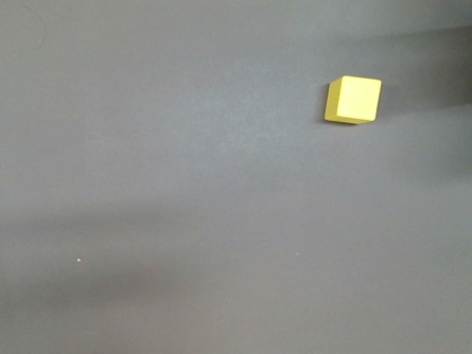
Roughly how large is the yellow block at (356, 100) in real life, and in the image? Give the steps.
True size ~ 6.1 cm
Edge pixels: (328, 96), (377, 103)
Apparent size = sqrt((377 - 328)**2 + (103 - 96)**2) = 49 px
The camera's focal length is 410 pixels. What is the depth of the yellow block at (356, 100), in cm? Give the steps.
Depth = focal length * true size / apparent size = 410 * 6.1 / 49 = 51.0 cm
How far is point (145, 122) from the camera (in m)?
0.557
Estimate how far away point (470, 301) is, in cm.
59.2
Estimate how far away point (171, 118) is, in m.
0.556
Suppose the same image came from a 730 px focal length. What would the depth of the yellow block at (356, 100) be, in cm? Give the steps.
Depth = focal length * true size / apparent size = 730 * 6.1 / 49 = 90.9 cm
